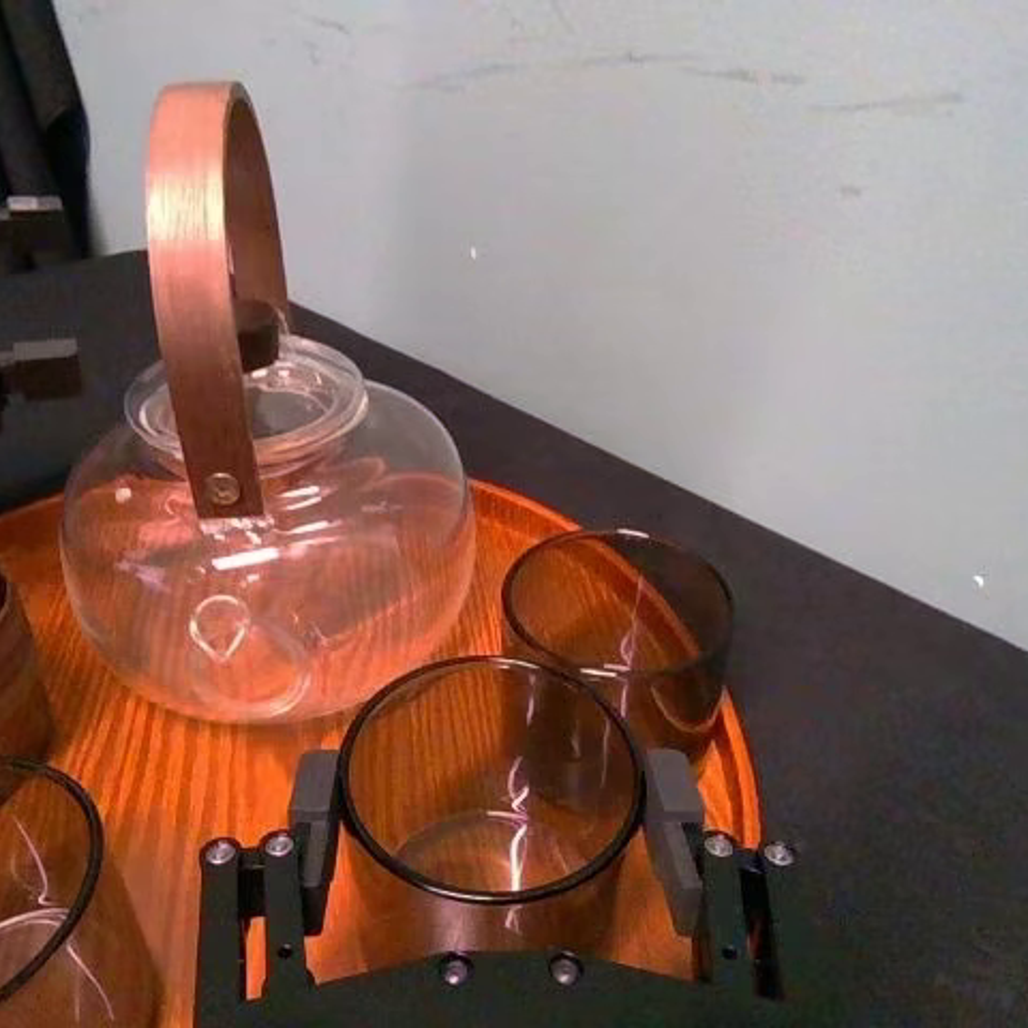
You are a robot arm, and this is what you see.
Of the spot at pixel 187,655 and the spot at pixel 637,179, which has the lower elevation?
spot at pixel 187,655
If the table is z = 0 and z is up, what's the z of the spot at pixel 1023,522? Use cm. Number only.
4.3
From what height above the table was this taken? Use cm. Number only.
21.3
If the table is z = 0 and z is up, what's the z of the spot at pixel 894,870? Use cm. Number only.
0.0
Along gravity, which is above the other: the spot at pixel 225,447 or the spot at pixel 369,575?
spot at pixel 225,447
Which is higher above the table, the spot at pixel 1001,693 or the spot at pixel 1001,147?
spot at pixel 1001,147
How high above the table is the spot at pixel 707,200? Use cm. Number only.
12.8
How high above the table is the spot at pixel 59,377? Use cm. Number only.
10.6
